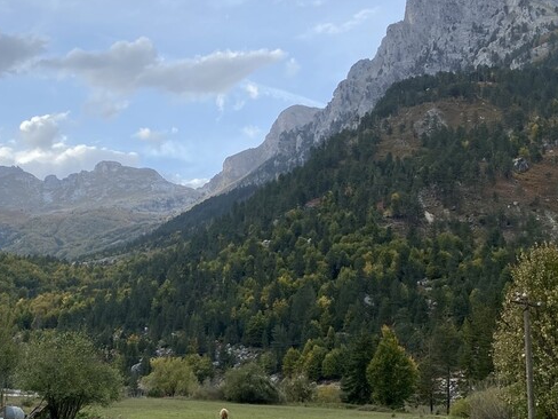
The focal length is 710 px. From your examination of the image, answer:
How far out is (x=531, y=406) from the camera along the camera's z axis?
28.6m

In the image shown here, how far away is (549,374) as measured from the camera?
44421 mm

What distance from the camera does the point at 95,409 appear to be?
2747 inches

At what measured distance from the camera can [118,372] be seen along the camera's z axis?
54621 mm

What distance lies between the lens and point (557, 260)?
4812cm

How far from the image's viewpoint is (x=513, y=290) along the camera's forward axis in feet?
173
